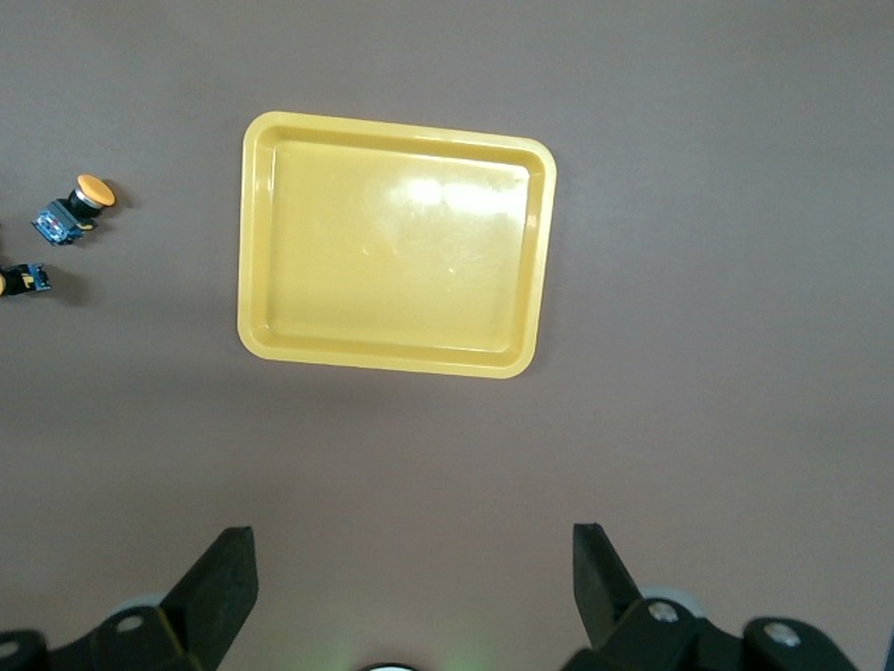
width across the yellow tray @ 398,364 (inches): 13.0
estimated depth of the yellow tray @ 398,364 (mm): 613
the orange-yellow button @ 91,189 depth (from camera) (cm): 56.2
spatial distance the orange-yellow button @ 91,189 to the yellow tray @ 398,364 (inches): 14.6
